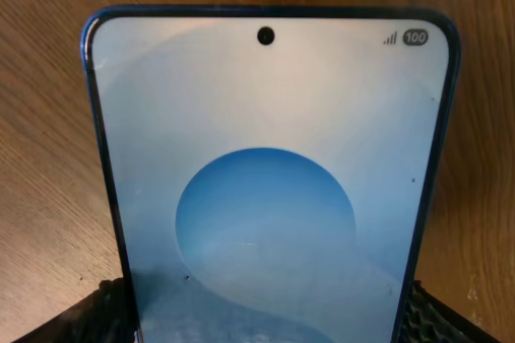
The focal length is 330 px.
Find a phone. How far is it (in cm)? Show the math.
Location: (270, 107)
Opposite edges: (107, 185), (432, 185)
Size in the image = 432 - 107 = 325 px
Actual size ≈ 7.8 cm
Depth = focal length × actual size / size in the image = 330 × 7.8 / 325 = 7.9 cm
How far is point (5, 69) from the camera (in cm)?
13.6
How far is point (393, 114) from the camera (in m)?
0.071
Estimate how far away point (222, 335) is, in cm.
9.4
